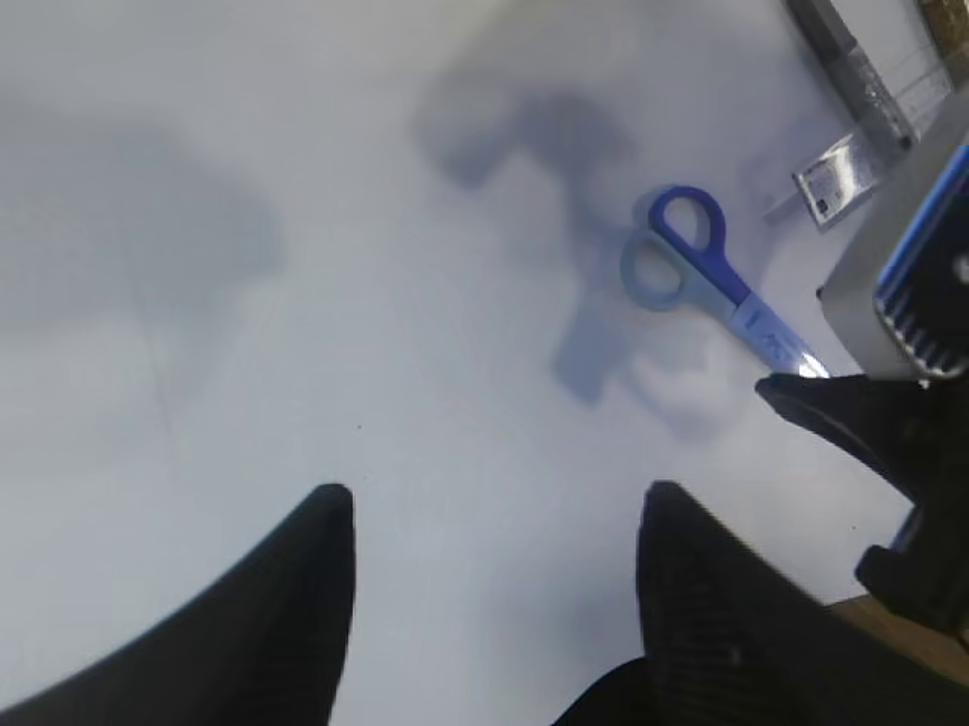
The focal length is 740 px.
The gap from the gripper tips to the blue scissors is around 7.4 inches.
